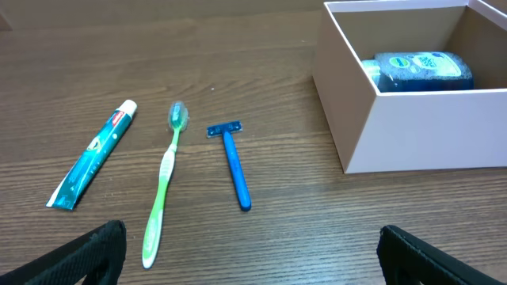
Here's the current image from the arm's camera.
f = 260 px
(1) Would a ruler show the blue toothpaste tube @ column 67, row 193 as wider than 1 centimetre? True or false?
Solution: true
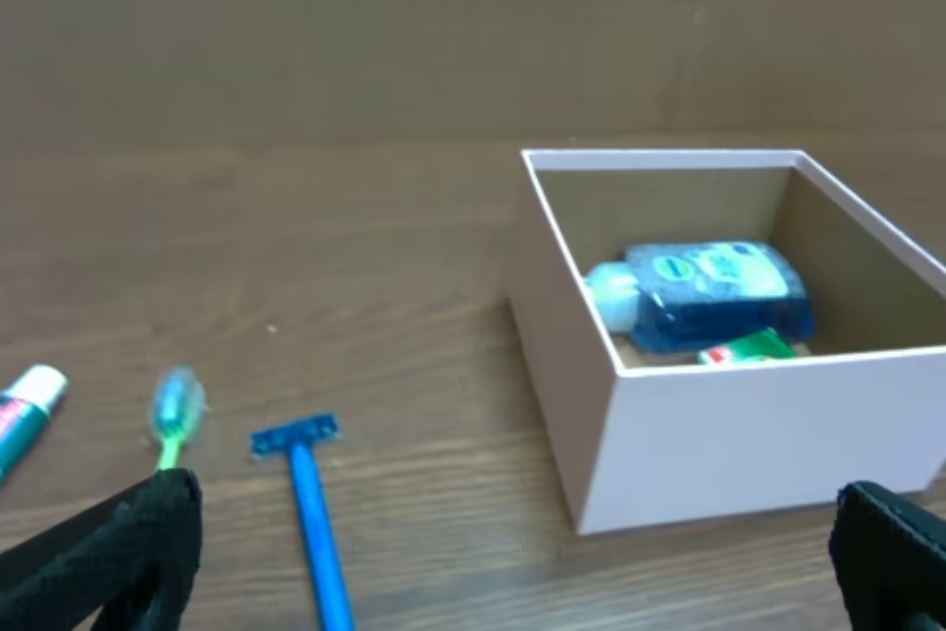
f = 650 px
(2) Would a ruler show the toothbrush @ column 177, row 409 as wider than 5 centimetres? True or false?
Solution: false
